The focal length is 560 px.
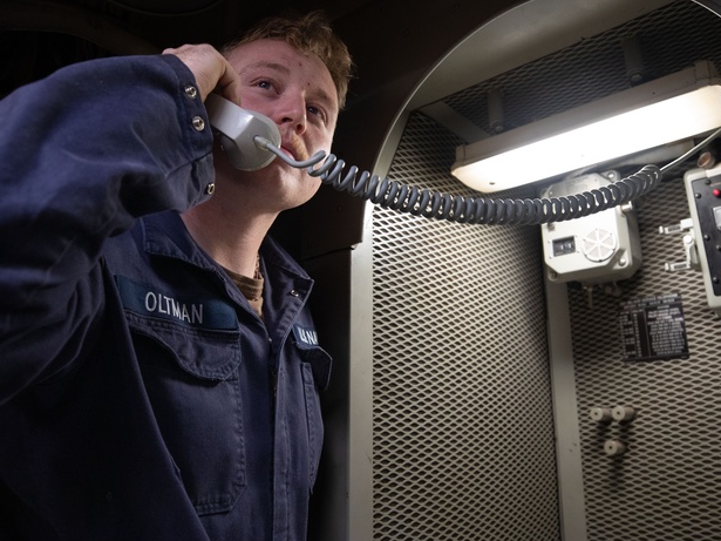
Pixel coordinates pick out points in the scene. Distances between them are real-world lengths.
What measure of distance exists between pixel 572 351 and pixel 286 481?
3.51ft

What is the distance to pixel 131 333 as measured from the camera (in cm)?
76

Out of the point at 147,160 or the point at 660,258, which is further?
the point at 660,258

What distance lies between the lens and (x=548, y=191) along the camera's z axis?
1.50 metres

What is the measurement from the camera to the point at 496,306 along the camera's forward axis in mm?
1473

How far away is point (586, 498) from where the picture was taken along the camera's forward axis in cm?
153

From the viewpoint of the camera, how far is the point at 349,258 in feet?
3.64

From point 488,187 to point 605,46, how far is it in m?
0.40

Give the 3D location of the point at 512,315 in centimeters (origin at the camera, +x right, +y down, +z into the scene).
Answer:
(42, 13, 154)

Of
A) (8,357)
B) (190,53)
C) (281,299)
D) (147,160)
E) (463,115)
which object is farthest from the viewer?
(463,115)

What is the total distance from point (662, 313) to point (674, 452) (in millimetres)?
365

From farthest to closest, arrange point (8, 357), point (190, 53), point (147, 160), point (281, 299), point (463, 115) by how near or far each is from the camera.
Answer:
point (463, 115), point (281, 299), point (190, 53), point (147, 160), point (8, 357)

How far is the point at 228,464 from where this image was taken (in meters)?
0.81

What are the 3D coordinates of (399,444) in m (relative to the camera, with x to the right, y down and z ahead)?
(0.08, 0.35, 1.10)

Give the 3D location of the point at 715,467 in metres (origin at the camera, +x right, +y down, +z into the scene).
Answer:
(0.89, 0.49, 1.37)

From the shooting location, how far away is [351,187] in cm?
99

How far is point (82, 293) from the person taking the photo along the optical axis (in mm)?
579

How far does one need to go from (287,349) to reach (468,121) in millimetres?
783

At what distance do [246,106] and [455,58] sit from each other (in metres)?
0.43

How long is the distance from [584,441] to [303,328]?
3.19 feet

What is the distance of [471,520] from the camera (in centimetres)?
120

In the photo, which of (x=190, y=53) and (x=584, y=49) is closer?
(x=190, y=53)
